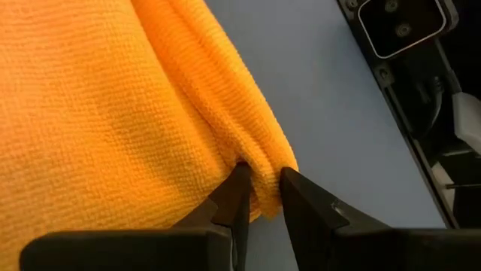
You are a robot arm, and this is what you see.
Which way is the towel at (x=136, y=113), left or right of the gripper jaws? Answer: Left!
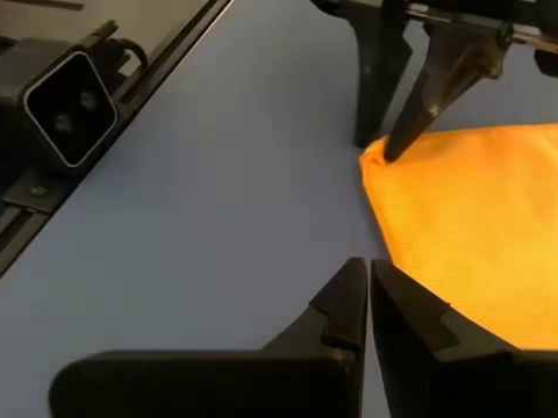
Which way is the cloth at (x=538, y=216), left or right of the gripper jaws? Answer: Right!
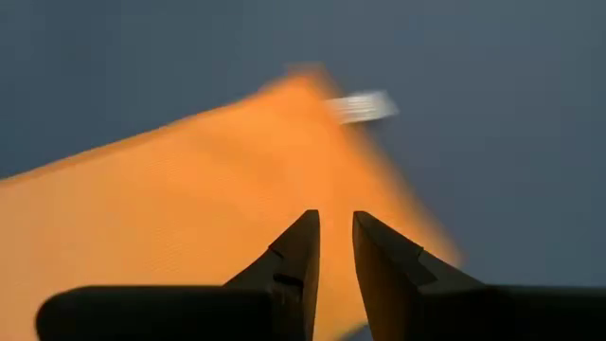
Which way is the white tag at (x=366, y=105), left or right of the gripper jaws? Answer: Right!
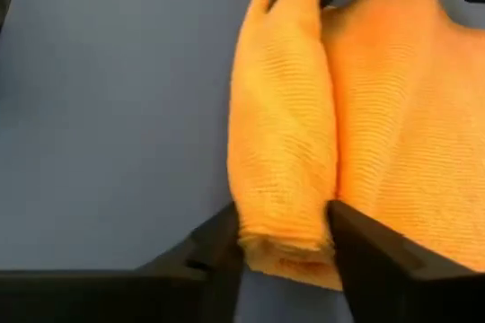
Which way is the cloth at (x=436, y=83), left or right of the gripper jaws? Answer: Right!
